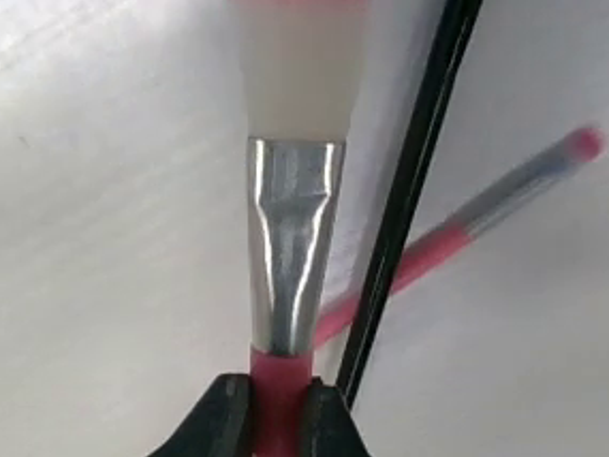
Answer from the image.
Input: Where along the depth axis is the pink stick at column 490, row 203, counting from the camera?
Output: roughly 0.205 meters
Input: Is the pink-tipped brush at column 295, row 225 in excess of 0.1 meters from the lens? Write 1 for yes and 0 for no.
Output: 1
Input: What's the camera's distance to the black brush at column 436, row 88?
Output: roughly 0.188 meters
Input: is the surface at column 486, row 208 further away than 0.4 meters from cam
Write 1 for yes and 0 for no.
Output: 0
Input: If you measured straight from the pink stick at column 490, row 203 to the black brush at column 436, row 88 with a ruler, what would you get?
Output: roughly 0.034 meters
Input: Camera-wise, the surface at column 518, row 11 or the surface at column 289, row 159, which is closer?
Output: the surface at column 289, row 159
